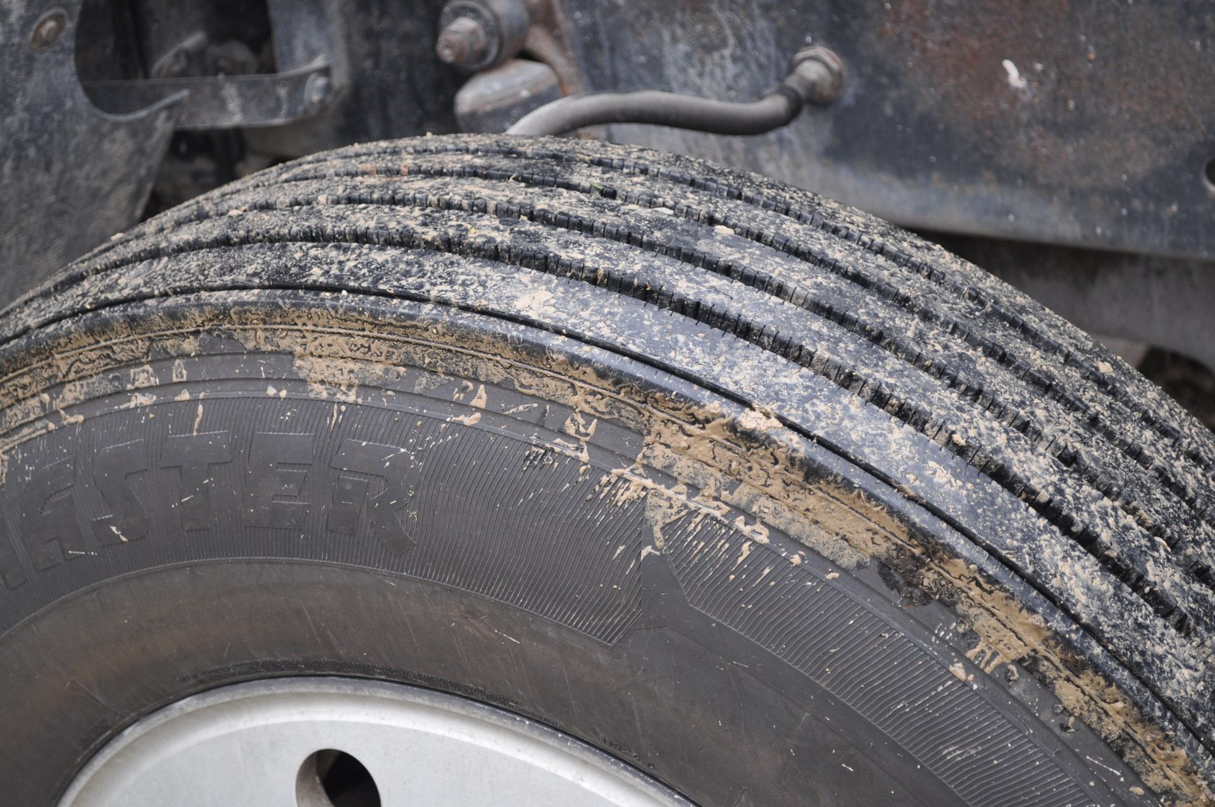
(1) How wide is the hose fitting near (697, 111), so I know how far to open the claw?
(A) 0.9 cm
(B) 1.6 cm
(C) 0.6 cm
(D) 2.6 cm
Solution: (D) 2.6 cm
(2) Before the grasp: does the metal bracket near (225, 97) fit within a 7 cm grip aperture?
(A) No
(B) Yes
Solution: (B) Yes
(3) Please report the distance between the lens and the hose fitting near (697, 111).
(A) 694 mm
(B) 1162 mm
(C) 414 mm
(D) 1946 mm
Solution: (B) 1162 mm
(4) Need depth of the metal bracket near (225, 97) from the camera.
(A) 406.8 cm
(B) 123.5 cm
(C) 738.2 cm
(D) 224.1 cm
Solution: (B) 123.5 cm
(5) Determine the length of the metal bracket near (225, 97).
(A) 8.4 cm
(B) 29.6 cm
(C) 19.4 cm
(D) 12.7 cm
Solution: (C) 19.4 cm
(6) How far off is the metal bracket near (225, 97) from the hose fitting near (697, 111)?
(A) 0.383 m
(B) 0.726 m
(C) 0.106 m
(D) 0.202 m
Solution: (A) 0.383 m
